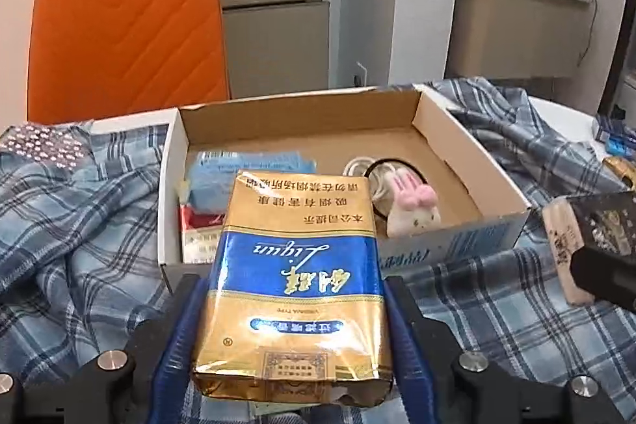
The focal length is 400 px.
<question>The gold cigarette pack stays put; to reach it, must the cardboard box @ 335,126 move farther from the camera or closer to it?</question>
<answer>closer</answer>
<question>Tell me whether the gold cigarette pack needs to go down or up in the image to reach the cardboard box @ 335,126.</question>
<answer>up</answer>
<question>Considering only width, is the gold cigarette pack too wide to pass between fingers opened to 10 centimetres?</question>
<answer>no</answer>
